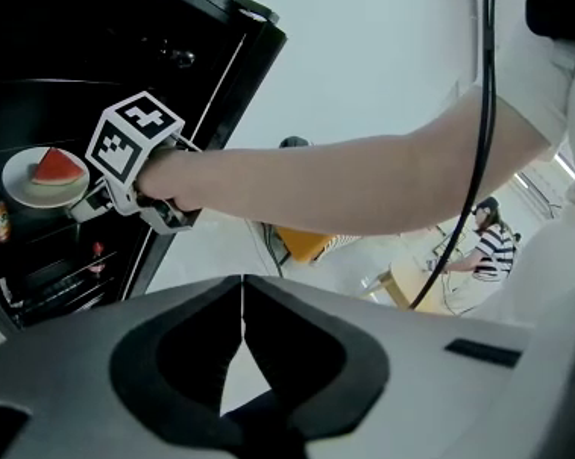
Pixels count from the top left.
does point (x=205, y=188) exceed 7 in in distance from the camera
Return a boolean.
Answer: True
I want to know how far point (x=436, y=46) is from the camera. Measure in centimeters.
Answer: 146.7 cm
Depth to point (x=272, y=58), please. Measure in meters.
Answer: 0.263 m
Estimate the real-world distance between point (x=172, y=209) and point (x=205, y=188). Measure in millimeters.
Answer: 68 mm
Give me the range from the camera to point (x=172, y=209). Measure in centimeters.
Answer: 25.3 cm
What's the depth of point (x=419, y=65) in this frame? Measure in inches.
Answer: 61.5 in
